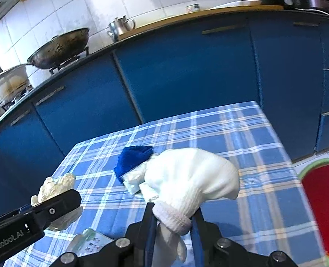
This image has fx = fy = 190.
Input: Is the point at (312,141) more in the foreground than the white sock seen at (192,181)? Answer yes or no.
Output: No.
Input: Is the point at (108,24) more in the foreground than the point at (276,150)? Answer yes or no.
Output: No.
Input: Is the point at (300,197) more in the foreground than the point at (98,135)? Answer yes or no.
Output: Yes.
Input: Is the point at (118,38) more in the foreground than the point at (21,179)? Answer yes or no.
Output: Yes.
